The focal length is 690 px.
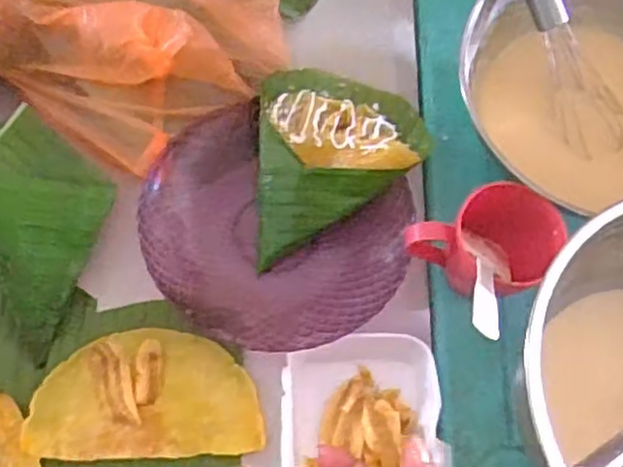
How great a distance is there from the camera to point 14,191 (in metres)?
0.521

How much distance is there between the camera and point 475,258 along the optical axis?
48.2 cm

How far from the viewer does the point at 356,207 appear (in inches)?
20.99

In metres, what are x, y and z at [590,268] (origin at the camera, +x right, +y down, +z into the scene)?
(0.209, 0.026, 0.523)

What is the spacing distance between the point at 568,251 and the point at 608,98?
23.3cm

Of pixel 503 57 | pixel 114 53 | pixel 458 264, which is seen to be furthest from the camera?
pixel 503 57

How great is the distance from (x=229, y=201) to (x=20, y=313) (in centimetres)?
18.1

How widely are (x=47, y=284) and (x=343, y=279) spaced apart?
0.226 metres

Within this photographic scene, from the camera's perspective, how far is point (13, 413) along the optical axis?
1.668ft

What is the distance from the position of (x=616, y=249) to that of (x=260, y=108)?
0.293 meters

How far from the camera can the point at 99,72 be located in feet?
1.834

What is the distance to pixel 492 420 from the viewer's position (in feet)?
1.759

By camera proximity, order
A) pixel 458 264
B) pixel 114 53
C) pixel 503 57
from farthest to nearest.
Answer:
pixel 503 57
pixel 114 53
pixel 458 264

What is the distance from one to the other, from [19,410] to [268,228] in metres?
0.230

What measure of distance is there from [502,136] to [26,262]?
1.297ft

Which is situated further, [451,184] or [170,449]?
[451,184]

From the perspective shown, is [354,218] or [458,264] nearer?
[458,264]

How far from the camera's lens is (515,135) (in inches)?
23.16

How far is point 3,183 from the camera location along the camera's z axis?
521 millimetres

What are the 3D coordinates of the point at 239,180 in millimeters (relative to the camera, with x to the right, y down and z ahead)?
(-59, -43, 568)

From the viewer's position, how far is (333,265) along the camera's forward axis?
544 mm

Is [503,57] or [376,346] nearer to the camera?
[376,346]

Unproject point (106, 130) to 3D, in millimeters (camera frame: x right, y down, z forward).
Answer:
(-166, -83, 557)
